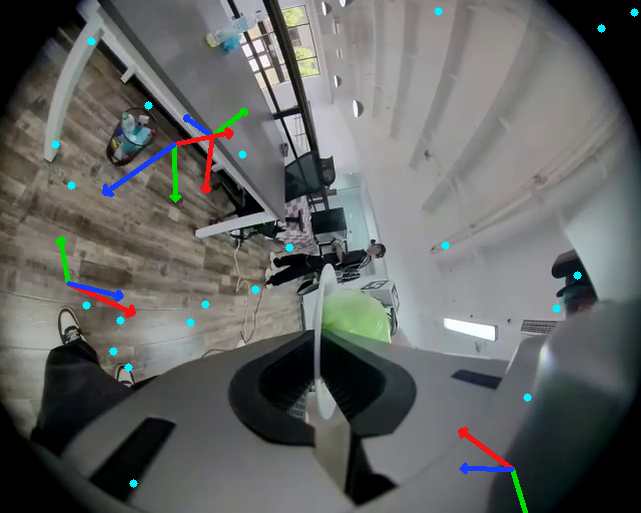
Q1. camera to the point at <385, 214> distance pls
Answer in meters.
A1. The depth is 3.83m.

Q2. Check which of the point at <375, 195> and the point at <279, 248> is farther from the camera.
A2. The more distant is the point at <375, 195>.

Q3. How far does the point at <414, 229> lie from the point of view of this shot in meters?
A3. 3.53m, roughly.

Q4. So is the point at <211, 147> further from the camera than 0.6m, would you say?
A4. No.

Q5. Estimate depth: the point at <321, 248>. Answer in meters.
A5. 2.20m from the camera.

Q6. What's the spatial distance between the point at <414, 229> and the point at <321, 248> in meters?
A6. About 2.84m.

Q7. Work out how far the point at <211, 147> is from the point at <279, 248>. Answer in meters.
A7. It's about 2.19m.

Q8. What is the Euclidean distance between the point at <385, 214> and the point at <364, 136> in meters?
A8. About 2.64m, straight-line.

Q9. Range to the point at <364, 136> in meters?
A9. Estimated at 3.87m.

